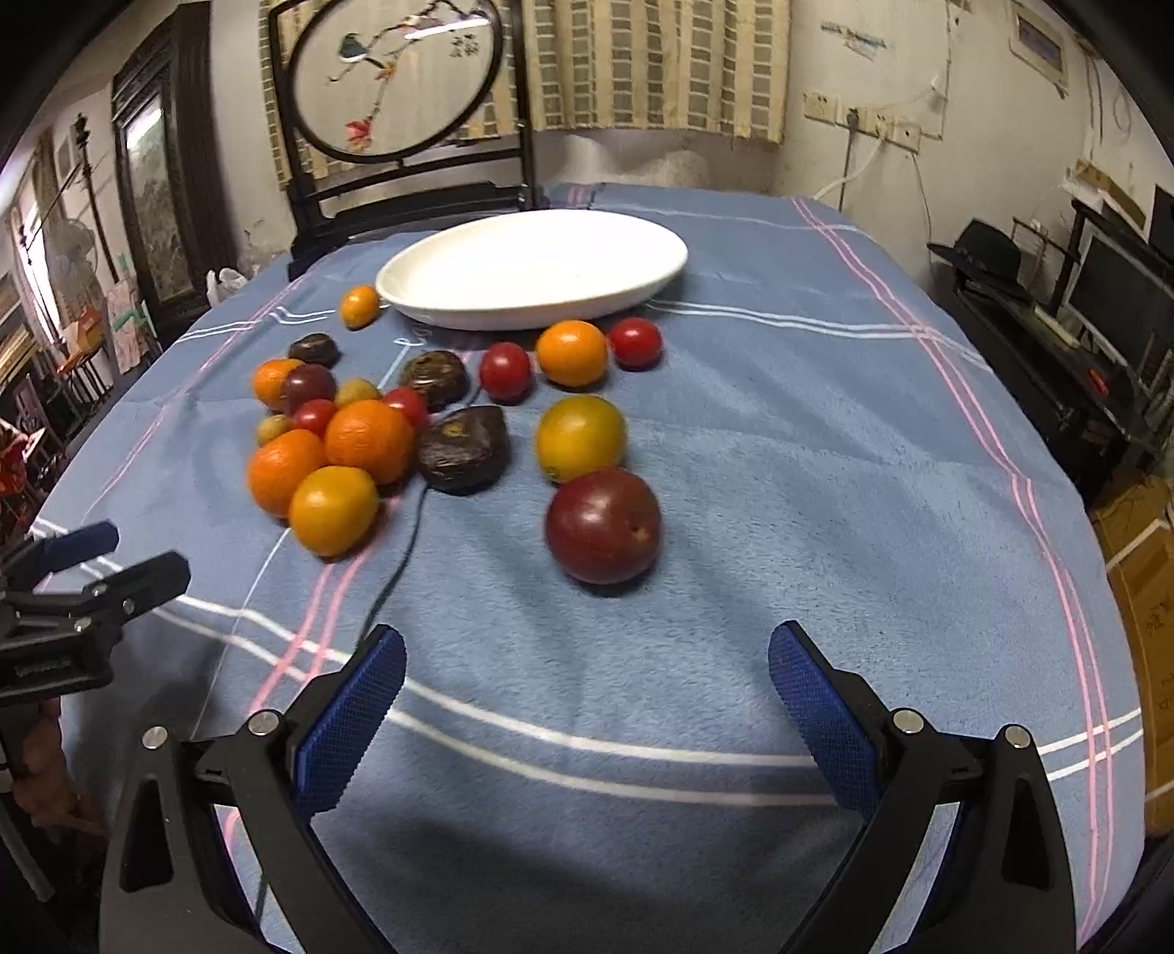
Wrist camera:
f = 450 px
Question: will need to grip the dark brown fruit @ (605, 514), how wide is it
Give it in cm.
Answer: 3.9 centimeters

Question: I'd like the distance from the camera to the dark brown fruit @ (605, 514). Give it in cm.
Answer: 14.7 centimeters

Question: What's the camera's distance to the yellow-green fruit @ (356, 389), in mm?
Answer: 227 millimeters

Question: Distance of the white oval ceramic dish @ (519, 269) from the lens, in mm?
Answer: 368 millimeters

